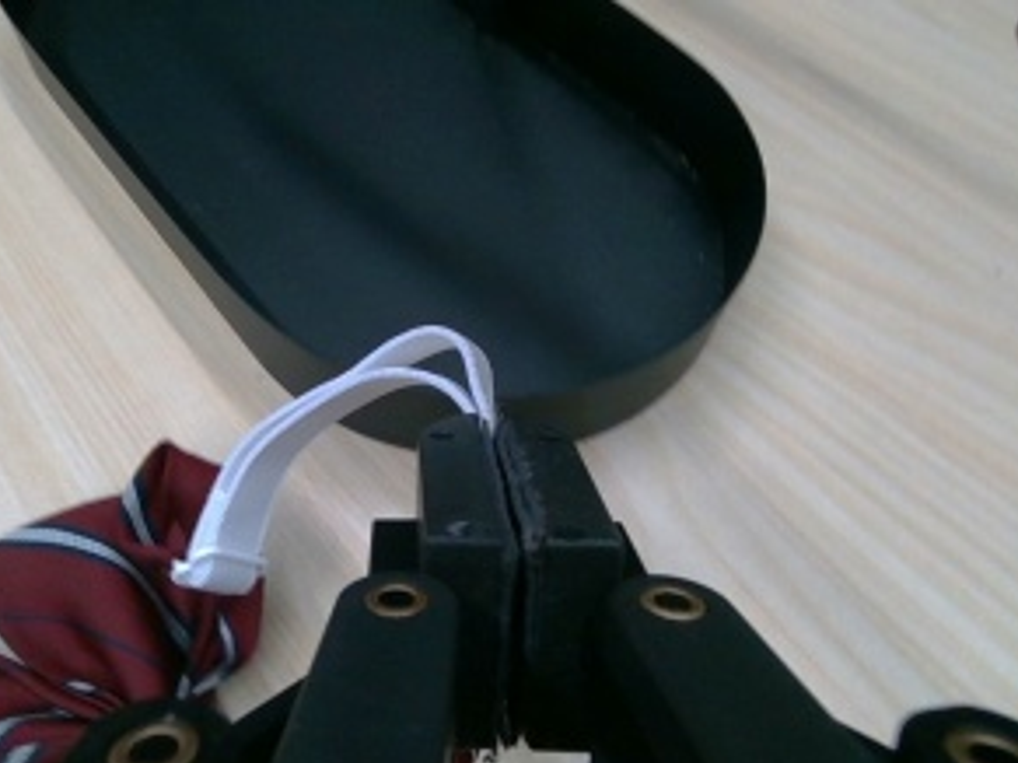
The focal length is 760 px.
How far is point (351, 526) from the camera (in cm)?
18.3
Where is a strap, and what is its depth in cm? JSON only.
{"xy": [250, 481], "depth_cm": 15.3}
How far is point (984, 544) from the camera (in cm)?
18.1
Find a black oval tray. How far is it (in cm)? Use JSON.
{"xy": [404, 166], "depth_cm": 24.0}
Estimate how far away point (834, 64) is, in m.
0.272
